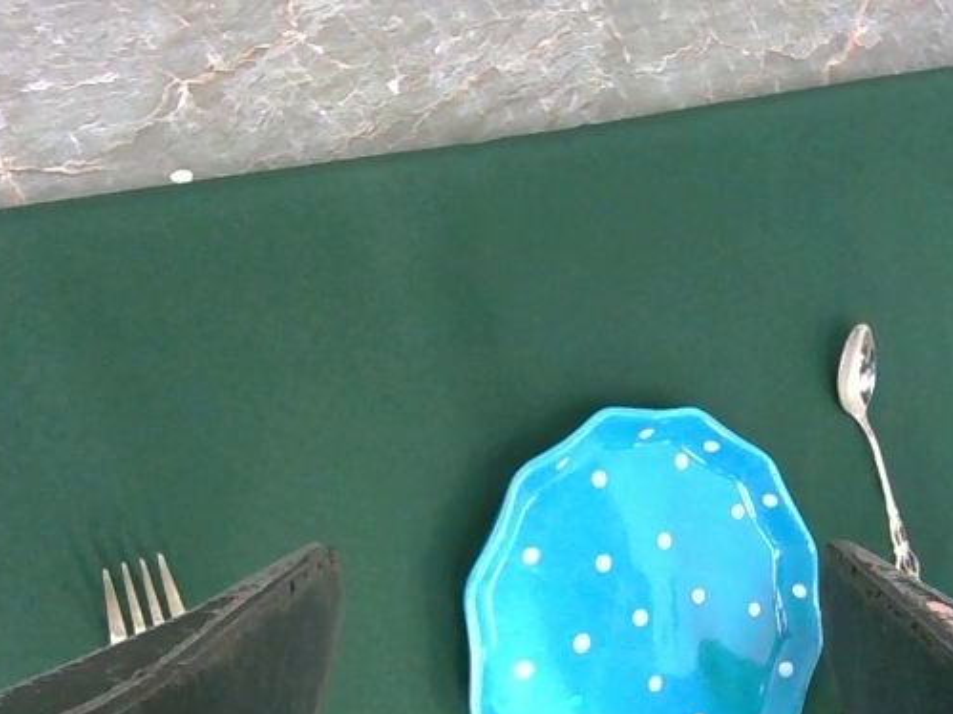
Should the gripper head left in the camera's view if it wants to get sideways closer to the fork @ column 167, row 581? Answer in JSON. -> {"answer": "yes"}
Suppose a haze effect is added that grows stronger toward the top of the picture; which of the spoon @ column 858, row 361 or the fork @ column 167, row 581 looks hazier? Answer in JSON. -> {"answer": "the spoon"}
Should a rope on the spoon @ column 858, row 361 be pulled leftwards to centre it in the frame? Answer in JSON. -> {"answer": "yes"}
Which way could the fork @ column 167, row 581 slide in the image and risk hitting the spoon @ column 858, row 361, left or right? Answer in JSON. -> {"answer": "right"}
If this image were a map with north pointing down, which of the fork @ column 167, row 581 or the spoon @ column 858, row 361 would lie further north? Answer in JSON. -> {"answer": "the fork"}
